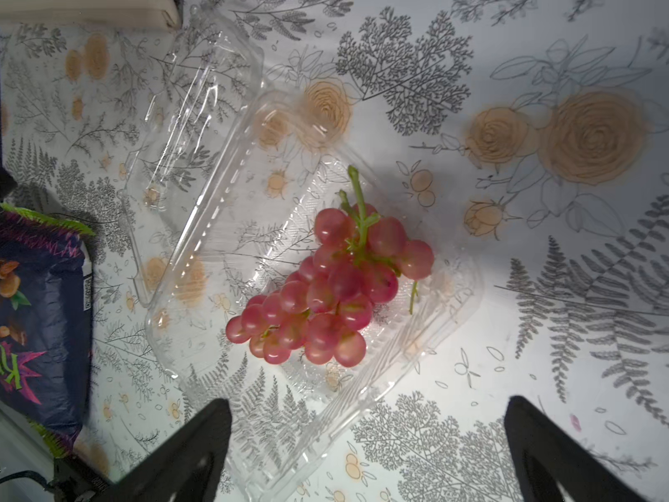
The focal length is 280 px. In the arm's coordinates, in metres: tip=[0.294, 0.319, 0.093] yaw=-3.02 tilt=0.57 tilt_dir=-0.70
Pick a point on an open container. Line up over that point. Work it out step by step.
Open container: pixel (168, 347)
Where the gripper would land: (419, 336)
Offset right in the image: about -0.231 m
Offset up in the image: about -0.041 m
Image right, in the arm's axes = (cos(yaw), sin(yaw)) = (cos(-3.02), sin(-3.02)) = (-0.993, -0.121)
Image up, in the arm's axes = (-sin(yaw), cos(yaw)) = (0.121, -0.993)
Move = offset right * image right + offset up * image up = -0.231 * (-0.993, -0.121) + (-0.041) * (0.121, -0.993) = (0.224, 0.069) m
New position = tip + move = (0.294, 0.319) + (0.224, 0.069) = (0.518, 0.388) m
Distance to move = sqrt(0.224^2 + 0.069^2) = 0.234 m
Lined up before moving (within 0.02 m)? 0.234 >= 0.02, so no
